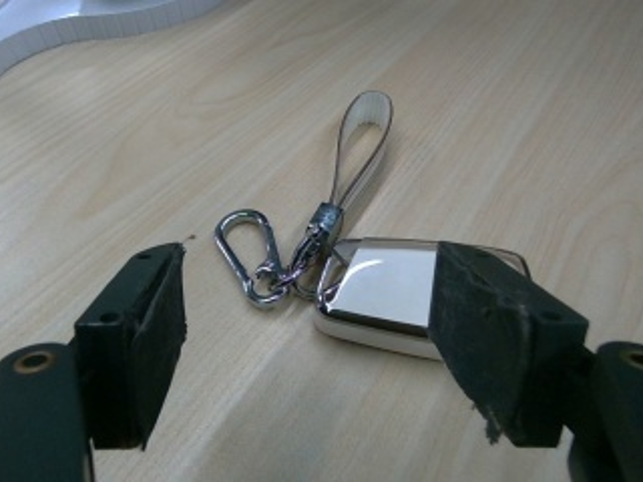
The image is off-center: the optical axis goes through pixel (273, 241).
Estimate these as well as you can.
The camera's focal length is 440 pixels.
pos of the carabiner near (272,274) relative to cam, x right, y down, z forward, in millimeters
(0, 12, 157)
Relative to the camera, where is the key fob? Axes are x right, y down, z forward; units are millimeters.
(33, 15, 142)
